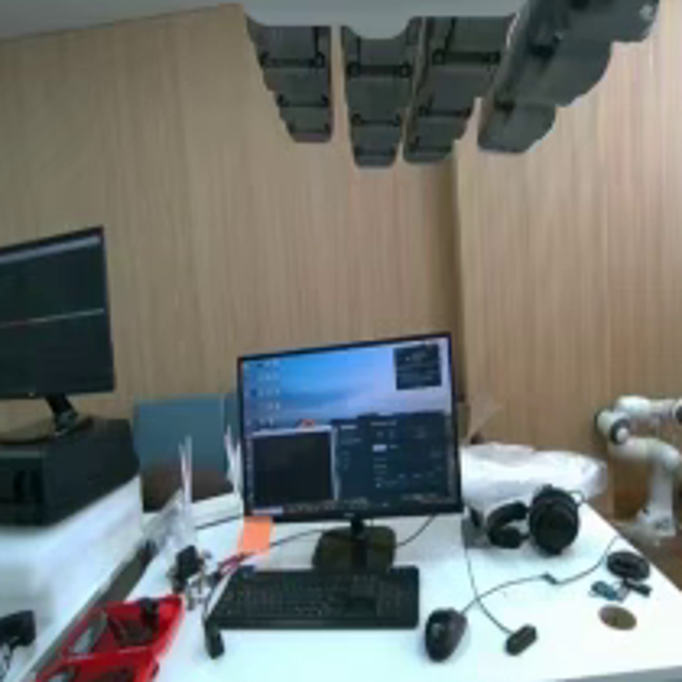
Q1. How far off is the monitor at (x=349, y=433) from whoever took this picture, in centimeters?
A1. 109.4

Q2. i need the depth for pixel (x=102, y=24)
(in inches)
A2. 104.7

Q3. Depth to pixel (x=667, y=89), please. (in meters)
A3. 2.509

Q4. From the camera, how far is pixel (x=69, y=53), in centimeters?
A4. 273.0

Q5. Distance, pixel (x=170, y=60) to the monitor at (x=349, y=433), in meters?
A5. 2.413

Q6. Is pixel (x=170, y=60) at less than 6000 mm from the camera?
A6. yes

